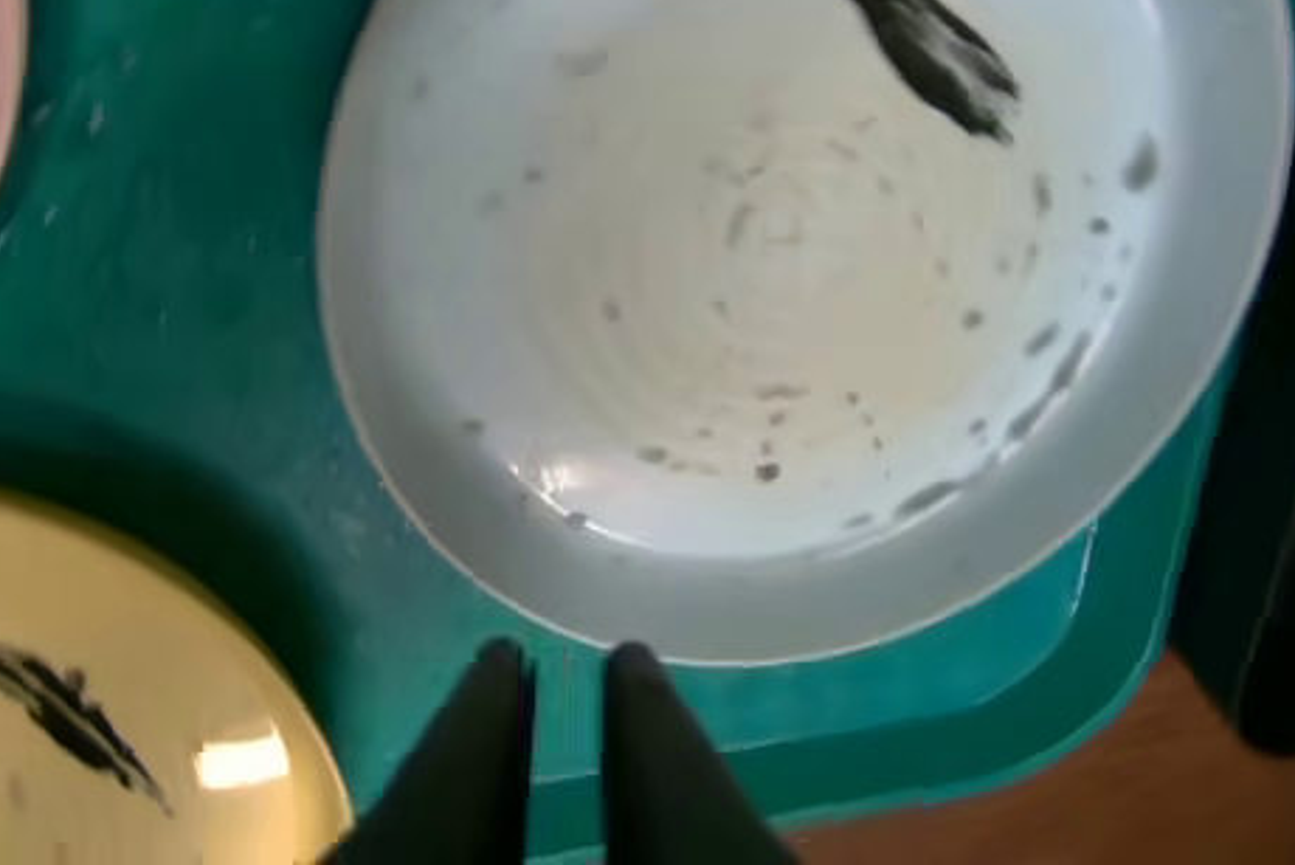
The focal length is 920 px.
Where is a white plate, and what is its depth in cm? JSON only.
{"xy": [778, 342], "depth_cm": 19.8}
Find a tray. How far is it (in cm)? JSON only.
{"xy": [108, 381], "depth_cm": 17.9}
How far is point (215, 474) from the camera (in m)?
0.191
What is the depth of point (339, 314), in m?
0.168
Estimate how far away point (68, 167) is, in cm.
16.3
